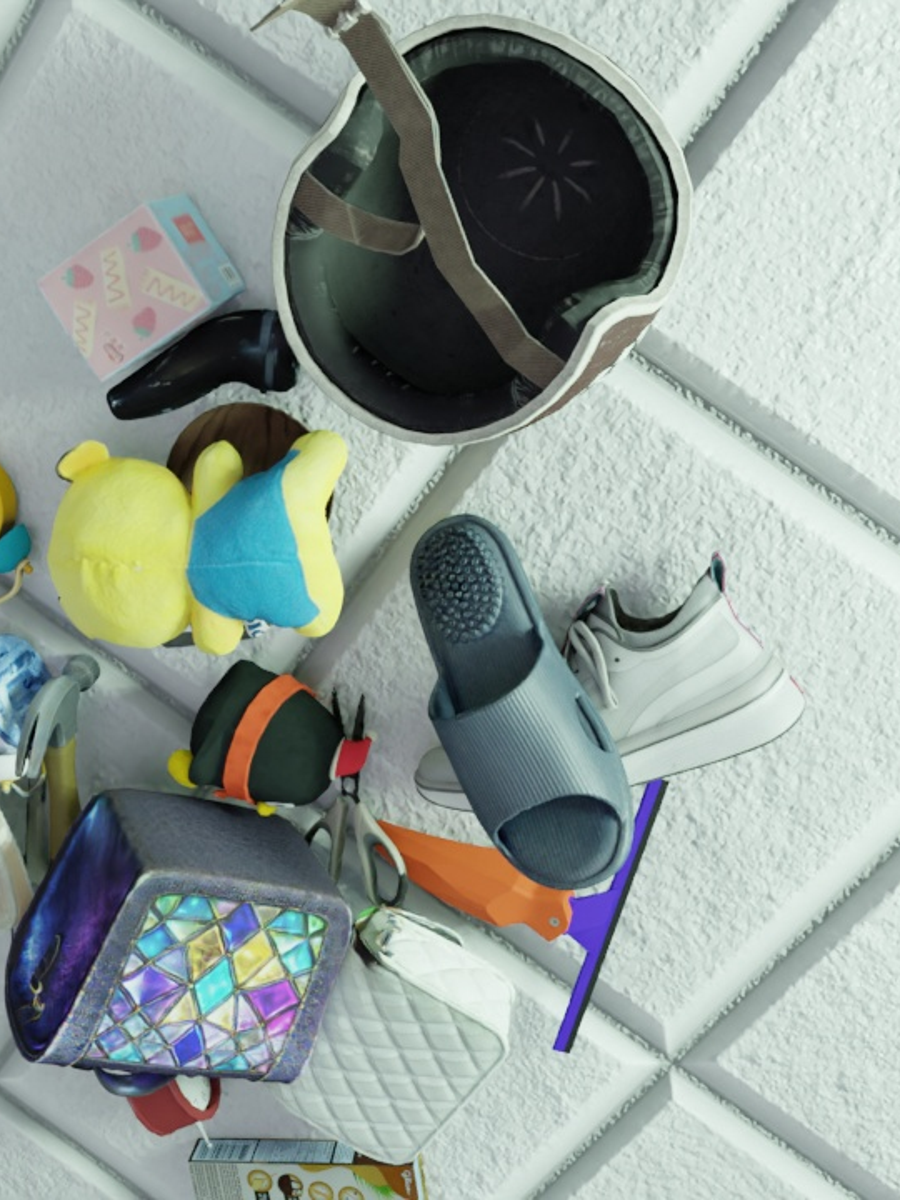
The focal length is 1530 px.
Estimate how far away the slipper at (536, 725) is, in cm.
97.5
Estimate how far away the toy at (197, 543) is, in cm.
102.3
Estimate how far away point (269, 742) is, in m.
1.030
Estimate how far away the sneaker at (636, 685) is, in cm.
102.3
